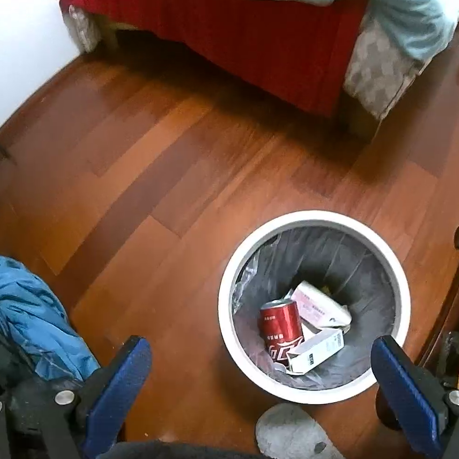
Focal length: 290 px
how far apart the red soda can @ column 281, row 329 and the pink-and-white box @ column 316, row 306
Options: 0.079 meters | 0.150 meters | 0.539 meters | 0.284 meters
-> 0.079 meters
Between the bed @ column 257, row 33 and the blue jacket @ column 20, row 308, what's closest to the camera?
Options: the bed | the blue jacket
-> the blue jacket
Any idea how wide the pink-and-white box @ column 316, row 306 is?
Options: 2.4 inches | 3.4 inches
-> 2.4 inches
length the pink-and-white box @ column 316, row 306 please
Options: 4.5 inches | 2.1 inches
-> 4.5 inches
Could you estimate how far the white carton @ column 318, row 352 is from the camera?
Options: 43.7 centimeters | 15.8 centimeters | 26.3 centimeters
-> 43.7 centimeters
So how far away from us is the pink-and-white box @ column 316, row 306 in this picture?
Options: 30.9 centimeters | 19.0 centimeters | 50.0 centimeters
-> 50.0 centimeters
